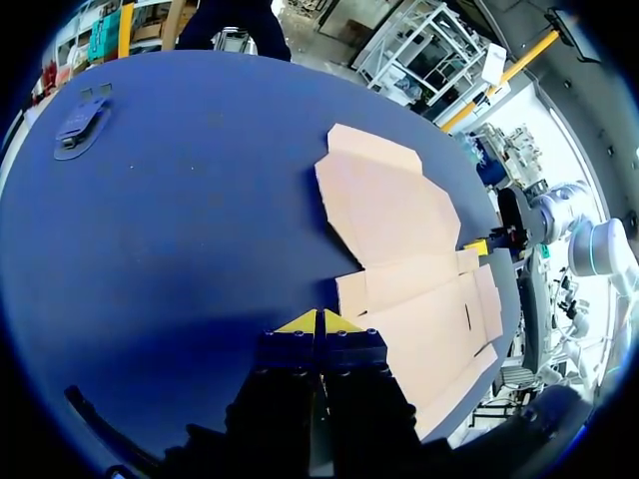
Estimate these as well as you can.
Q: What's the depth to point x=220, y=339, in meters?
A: Maybe 0.115 meters.
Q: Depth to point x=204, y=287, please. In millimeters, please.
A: It's about 124 millimeters away.
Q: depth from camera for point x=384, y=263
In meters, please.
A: Approximately 0.199 meters.
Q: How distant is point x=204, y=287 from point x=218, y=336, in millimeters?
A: Just about 34 millimeters.
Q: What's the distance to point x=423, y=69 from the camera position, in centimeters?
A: That's 207.9 centimeters.
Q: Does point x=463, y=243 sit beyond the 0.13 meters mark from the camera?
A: Yes.
